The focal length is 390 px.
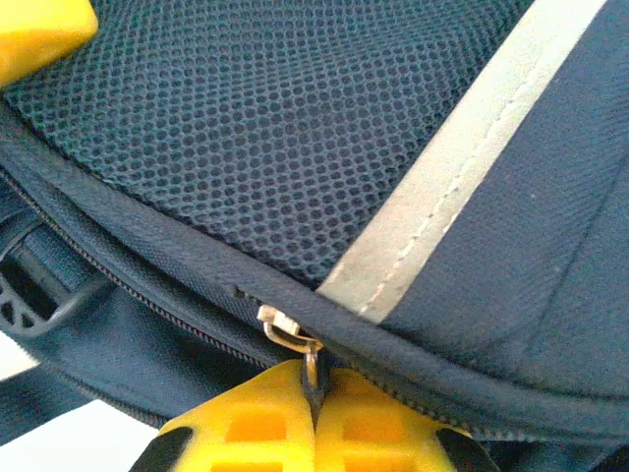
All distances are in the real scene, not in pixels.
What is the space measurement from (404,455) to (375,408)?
0.044ft

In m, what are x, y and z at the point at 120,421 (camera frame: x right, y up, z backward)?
(-0.083, -0.078, -0.164)

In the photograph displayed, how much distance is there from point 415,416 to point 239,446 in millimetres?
30

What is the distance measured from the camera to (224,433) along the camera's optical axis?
63mm

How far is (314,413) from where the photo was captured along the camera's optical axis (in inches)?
2.73

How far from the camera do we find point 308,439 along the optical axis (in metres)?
0.061

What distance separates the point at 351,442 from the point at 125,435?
14.4 cm

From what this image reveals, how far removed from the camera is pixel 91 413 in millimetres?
164

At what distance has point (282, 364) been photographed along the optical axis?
8.7 centimetres

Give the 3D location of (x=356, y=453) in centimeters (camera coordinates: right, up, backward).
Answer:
(0.6, -3.2, -5.8)

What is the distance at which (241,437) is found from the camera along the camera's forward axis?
6.5cm

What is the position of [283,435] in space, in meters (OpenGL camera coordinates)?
(-0.005, -0.032, -0.063)

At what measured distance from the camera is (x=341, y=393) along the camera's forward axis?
0.076 meters

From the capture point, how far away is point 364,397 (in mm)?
74

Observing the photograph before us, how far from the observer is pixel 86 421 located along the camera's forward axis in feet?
0.539
